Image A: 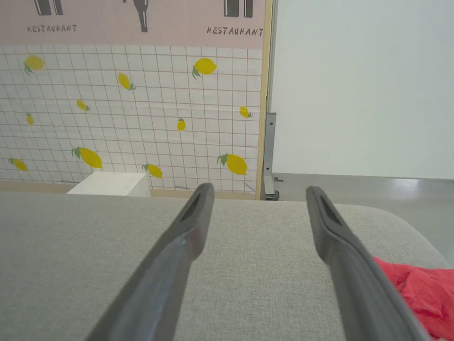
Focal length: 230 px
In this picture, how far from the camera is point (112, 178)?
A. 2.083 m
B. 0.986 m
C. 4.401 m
B
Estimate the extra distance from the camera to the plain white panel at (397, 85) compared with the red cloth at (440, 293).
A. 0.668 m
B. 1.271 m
A
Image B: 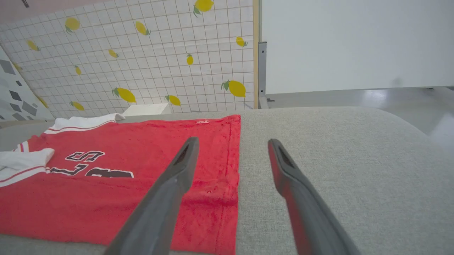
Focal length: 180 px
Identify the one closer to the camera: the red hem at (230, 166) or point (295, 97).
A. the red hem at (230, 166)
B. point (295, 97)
A
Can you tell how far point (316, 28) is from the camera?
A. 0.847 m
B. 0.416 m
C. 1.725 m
A
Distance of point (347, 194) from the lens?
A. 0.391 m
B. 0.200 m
B
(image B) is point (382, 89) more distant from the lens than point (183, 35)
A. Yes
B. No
A
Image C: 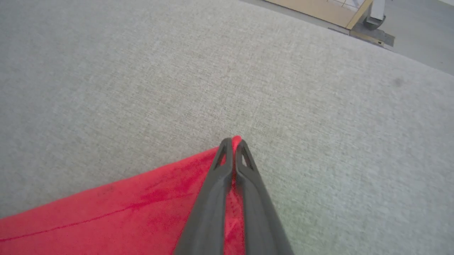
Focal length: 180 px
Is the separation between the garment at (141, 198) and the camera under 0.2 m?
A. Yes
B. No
A
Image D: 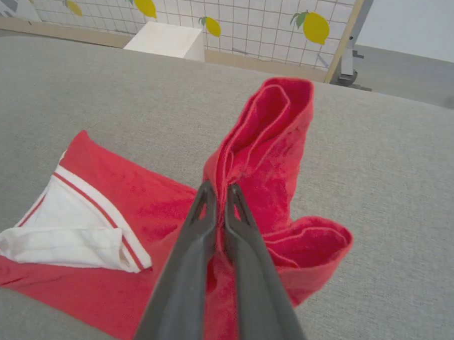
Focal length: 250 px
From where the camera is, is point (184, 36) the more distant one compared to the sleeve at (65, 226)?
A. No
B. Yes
B
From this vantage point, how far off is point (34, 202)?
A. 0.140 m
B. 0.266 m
B
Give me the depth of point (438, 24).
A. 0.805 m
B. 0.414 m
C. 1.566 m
A
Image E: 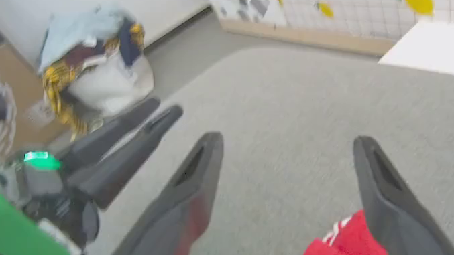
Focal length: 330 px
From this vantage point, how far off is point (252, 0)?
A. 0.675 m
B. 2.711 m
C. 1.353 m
C
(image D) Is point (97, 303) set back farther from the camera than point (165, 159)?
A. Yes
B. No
B
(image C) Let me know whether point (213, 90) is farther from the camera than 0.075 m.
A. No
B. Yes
B
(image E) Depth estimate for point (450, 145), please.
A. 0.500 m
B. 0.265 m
B
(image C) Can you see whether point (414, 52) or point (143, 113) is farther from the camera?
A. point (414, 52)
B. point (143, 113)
A
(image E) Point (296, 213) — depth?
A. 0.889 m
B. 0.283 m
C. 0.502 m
B
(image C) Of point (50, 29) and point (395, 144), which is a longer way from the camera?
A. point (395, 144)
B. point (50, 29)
B
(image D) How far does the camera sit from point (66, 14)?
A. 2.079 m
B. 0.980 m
B
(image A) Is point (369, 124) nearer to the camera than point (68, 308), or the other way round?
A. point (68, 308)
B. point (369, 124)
A
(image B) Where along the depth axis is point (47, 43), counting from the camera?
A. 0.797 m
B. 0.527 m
A
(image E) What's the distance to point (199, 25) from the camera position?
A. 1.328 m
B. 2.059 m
B
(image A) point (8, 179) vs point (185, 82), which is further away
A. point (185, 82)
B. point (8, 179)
B
